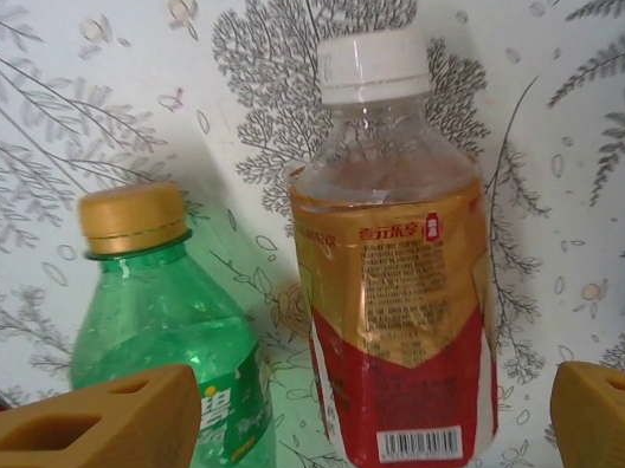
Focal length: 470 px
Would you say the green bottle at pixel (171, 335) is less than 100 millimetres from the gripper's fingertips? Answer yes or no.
yes
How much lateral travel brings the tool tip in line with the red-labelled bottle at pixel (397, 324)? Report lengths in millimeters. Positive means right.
6
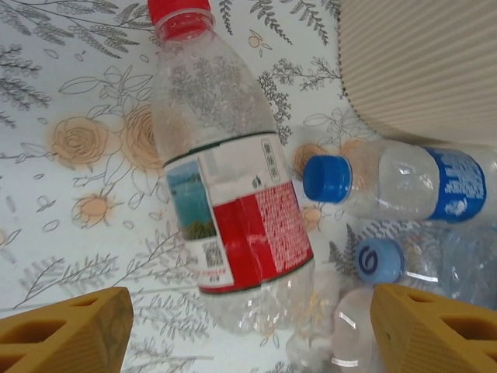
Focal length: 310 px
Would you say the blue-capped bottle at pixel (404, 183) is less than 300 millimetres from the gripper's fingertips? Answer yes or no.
yes
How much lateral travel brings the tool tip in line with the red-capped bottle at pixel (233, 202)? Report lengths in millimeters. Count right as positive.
-8
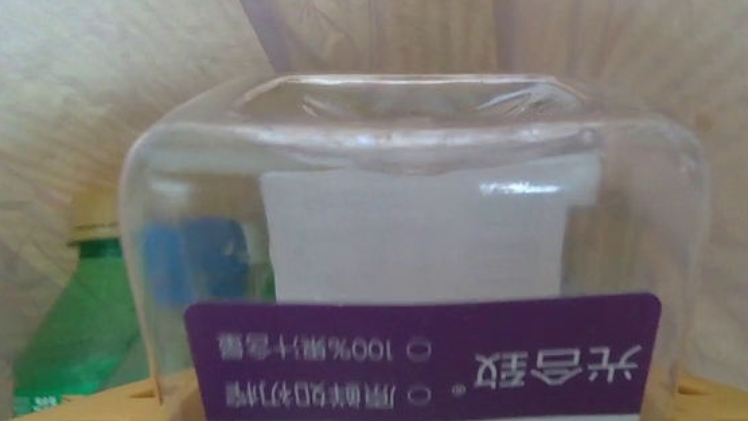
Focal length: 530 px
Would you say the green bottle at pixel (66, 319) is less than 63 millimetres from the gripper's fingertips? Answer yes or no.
no
